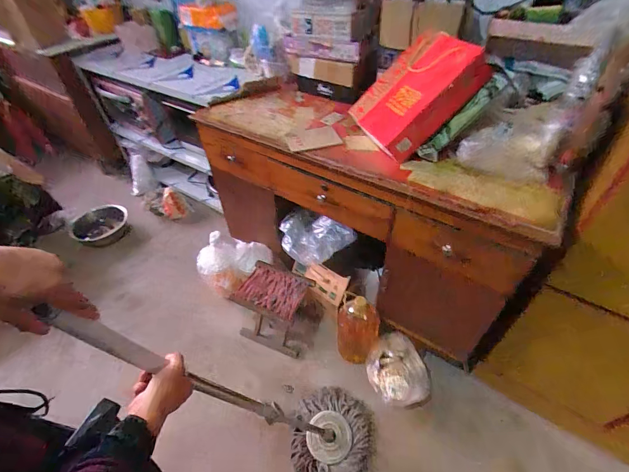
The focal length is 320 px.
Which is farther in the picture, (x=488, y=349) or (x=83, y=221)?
(x=83, y=221)

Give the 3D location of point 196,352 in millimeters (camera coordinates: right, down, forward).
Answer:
(-543, 534, 1458)

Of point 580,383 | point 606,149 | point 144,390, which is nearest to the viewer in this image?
point 144,390

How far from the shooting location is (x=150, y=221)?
2.038m

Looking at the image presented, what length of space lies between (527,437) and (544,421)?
0.270 feet

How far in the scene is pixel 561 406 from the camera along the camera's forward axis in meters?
1.006

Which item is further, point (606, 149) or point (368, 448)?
point (368, 448)

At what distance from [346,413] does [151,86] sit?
1.719 meters

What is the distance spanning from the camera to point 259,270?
4.591ft

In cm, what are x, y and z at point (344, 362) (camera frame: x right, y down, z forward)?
(12.5, 52.2, 131.2)

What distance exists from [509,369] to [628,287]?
442 millimetres

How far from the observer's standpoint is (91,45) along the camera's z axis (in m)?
1.839

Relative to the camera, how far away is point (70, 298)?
1.427ft

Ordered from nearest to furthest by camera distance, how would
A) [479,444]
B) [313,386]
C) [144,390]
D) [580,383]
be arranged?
[144,390], [580,383], [479,444], [313,386]

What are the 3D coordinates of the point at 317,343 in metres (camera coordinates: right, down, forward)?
(0.014, 0.465, 1.377)

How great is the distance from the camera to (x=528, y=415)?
1.063 meters

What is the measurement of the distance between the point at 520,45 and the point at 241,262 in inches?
48.10

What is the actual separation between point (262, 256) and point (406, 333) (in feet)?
2.261

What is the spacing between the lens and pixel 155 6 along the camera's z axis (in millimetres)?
1721

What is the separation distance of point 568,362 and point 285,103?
130.8 cm

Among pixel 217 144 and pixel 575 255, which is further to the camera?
pixel 217 144

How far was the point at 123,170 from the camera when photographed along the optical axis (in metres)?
2.420

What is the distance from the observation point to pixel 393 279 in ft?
3.709
